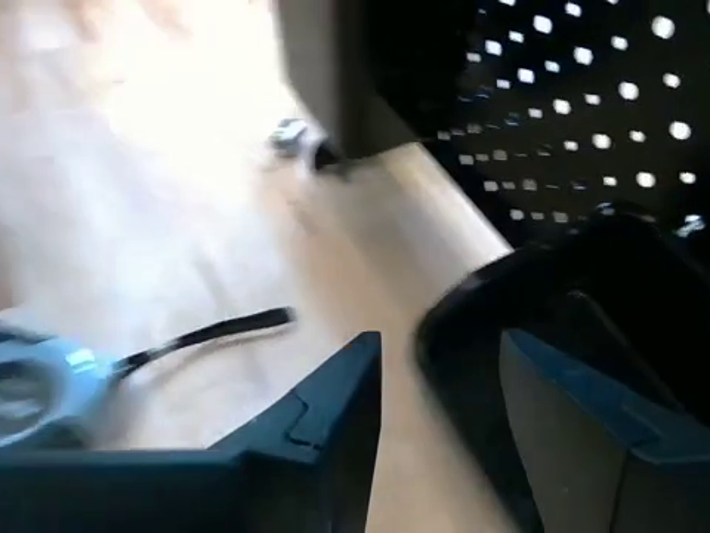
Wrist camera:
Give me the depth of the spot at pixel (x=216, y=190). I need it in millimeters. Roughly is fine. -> about 317 millimeters
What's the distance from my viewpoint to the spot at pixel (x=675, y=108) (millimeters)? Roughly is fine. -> about 162 millimeters
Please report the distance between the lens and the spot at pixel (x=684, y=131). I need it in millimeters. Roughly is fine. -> about 162 millimeters
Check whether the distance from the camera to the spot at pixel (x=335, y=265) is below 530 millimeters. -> yes
